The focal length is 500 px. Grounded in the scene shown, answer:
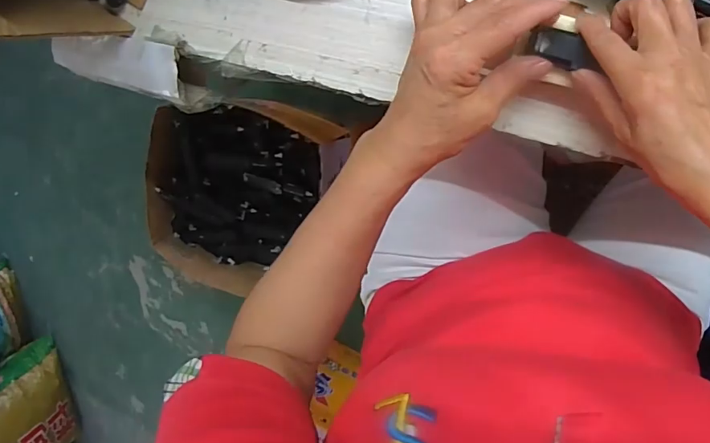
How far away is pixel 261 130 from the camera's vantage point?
0.753m

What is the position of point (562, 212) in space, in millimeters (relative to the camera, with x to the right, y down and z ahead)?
(219, -6, 494)

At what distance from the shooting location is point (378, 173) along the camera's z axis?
0.282m

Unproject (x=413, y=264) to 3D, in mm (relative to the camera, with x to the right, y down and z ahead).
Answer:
(54, 40, 461)

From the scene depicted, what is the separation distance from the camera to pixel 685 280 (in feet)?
1.318

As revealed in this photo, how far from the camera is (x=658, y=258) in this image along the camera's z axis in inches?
16.07

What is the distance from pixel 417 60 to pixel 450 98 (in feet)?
0.094

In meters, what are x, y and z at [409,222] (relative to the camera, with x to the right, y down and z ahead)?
(0.051, 0.001, 0.465)

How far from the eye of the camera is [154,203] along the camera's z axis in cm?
78.8

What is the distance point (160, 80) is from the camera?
386 mm

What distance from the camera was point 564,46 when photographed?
25.7 centimetres

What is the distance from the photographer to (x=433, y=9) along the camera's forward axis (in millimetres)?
261

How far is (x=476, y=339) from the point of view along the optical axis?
292 millimetres
